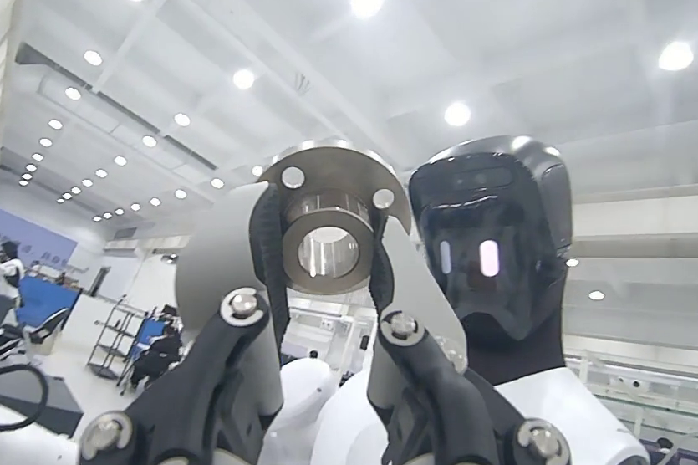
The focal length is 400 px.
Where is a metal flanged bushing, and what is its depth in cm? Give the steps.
Location: (338, 190)
Endpoints: (322, 142), (359, 286)
Size in the image = sqrt((359 - 322)^2 + (286 - 142)^2) = 149 px
Real size ≈ 4.9 cm
Distance from the camera = focal length * real size / size in the image = 400 * 4.9 / 149 = 13.2 cm
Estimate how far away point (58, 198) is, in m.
7.338
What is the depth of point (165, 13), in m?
5.461
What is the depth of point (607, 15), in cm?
396.1
